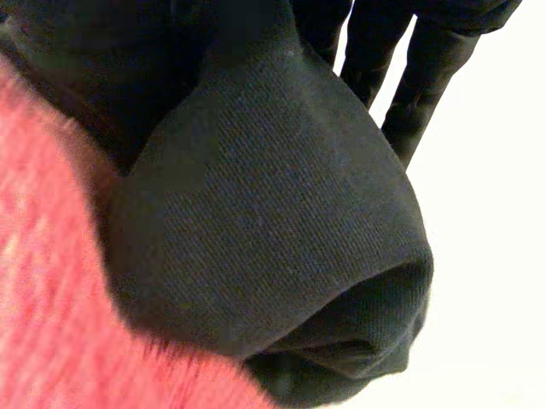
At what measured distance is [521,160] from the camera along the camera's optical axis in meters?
0.493

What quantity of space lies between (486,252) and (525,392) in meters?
0.189

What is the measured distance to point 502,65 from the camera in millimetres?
516

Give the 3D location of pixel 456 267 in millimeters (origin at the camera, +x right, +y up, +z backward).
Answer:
(264, -92, -471)

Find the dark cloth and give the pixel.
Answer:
[273, 239]

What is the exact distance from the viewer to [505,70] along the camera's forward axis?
51.5 cm

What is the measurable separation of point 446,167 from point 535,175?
130mm

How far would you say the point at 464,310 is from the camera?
46.4cm

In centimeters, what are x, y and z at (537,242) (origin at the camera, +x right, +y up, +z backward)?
(38.1, -5.8, -47.3)

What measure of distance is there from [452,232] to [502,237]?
7.0cm

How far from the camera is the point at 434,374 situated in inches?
17.93

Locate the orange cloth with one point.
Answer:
(51, 298)

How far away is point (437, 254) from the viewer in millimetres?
474

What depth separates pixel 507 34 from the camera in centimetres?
51.6

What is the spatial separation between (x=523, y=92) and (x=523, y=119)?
0.044 metres

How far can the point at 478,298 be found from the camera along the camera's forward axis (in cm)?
46.5
